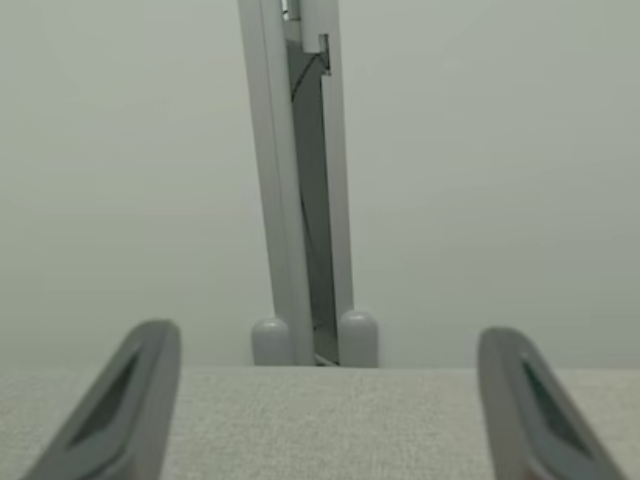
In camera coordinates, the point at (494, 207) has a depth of 687 millimetres.
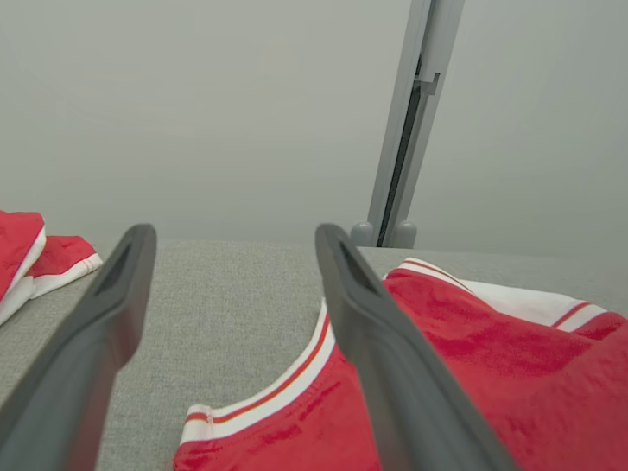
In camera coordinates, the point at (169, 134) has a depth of 643 millimetres.
